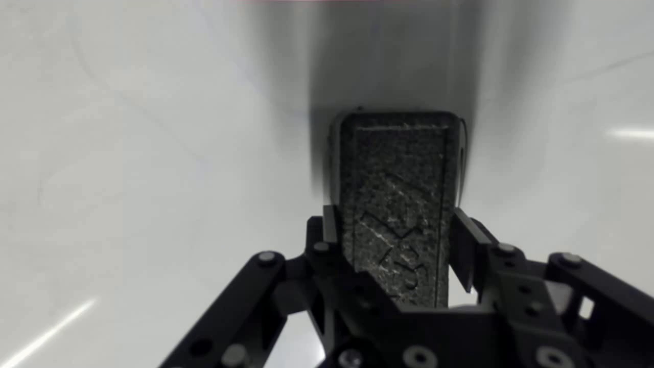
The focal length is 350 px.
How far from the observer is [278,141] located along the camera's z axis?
17.5 centimetres

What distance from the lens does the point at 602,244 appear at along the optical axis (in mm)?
181

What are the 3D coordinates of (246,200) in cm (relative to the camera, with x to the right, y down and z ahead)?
(-3.9, 0.9, 18.2)

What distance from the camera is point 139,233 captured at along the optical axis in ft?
0.616

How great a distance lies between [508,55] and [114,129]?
0.639 ft

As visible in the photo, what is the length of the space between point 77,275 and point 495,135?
0.233m

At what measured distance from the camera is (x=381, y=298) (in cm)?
9.3

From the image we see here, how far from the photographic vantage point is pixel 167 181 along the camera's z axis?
18.1cm

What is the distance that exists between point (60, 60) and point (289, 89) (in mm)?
113

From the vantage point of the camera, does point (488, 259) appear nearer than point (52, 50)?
Yes

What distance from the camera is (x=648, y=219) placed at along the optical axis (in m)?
0.177

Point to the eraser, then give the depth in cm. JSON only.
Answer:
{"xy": [400, 204], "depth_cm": 15.2}

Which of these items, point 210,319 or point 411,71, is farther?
point 411,71

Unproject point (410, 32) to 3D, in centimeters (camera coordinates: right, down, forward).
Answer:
(4.1, -7.0, 16.3)

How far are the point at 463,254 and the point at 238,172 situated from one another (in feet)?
0.369

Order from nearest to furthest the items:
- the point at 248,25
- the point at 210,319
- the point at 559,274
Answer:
the point at 210,319, the point at 559,274, the point at 248,25

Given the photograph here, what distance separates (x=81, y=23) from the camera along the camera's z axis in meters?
0.167

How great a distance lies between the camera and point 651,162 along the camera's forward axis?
0.171 metres
